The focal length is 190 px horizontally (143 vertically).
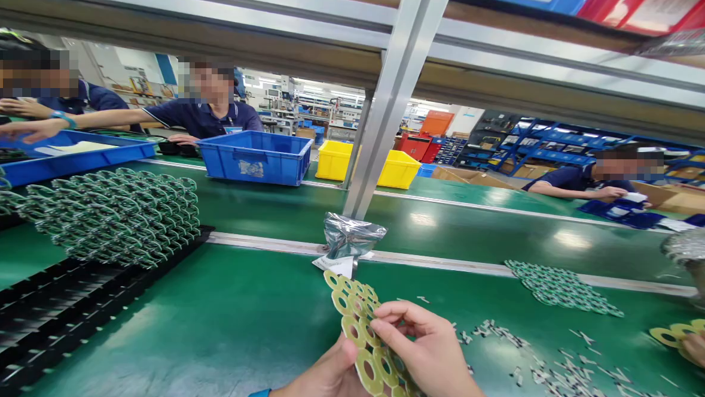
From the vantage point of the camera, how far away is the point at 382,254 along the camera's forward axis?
460 mm

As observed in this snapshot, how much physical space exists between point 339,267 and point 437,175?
1.621 m

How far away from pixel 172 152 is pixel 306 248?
972mm

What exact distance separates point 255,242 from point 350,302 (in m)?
0.298

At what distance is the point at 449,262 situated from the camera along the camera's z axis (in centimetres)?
47.8

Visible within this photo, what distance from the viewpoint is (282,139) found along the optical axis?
1.016m

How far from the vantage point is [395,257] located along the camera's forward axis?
46.1cm

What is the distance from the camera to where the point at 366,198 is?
32.0cm

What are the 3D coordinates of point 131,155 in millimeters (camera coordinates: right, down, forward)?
(-873, -222, 719)

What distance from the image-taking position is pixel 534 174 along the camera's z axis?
18.928 feet

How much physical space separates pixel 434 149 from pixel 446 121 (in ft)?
2.980

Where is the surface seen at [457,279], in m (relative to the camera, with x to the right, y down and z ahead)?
(0.237, 0.244, 0.425)

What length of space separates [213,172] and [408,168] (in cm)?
79.5

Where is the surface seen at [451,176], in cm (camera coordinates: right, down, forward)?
(81.1, -24.2, 157.5)

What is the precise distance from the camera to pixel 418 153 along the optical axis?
5.328 m

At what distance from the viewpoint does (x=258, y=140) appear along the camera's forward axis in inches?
40.32

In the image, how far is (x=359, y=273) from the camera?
386mm

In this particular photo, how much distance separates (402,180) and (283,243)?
26.09 inches
